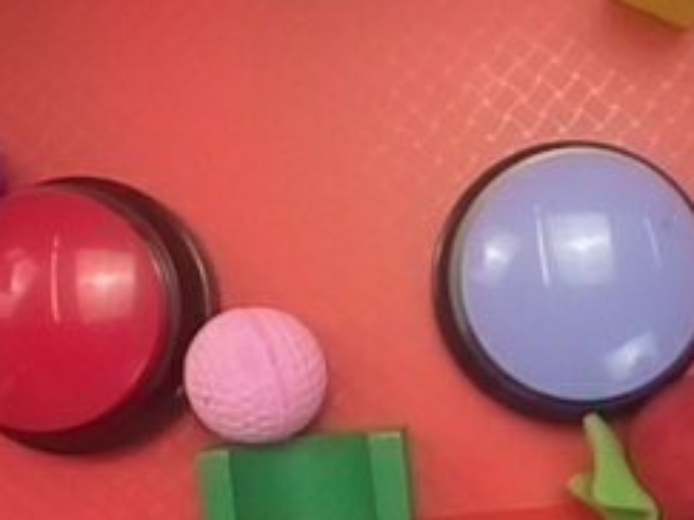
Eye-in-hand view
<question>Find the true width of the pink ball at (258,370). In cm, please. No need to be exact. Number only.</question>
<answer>4</answer>
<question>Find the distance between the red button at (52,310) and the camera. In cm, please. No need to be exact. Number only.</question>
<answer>26</answer>
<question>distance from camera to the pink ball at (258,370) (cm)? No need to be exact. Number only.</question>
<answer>26</answer>
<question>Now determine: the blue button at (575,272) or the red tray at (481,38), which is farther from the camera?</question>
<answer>red tray</answer>
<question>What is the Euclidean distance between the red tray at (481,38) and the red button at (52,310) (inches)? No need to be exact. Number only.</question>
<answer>6</answer>
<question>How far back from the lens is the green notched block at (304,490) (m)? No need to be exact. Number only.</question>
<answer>0.27</answer>
